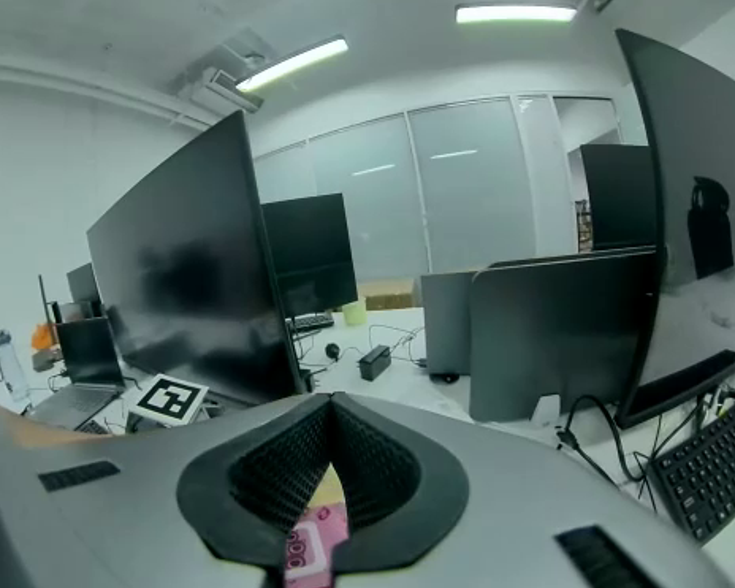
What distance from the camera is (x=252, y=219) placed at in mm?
206

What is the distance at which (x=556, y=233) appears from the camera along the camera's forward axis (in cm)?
225.6

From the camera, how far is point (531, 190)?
2.194m

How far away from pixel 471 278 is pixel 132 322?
0.691 m

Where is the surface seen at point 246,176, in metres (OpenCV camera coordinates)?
(-0.114, -0.112, 0.194)

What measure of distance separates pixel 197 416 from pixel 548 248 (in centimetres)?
309.1

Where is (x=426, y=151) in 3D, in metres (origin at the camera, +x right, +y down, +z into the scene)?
(0.667, -1.507, 2.299)

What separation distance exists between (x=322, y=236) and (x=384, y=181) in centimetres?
205.8

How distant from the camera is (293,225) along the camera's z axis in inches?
27.58

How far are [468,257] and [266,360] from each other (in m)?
2.618

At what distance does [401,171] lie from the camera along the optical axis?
2.411 meters

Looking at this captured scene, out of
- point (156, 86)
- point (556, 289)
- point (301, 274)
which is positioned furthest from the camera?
point (156, 86)

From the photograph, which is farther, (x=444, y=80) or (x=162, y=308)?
(x=444, y=80)

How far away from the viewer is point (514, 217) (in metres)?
2.313

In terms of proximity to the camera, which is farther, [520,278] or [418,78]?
[418,78]

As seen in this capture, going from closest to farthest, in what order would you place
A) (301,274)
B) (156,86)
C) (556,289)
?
1. (556,289)
2. (301,274)
3. (156,86)

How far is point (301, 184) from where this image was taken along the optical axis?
2.666m

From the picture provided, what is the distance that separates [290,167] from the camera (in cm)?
262.9

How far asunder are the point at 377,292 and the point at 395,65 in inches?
101.59

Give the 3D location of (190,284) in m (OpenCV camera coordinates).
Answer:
(-0.226, -0.009, 0.260)

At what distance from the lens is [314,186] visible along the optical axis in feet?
8.668

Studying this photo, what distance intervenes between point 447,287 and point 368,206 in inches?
92.91

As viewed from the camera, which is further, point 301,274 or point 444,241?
point 444,241
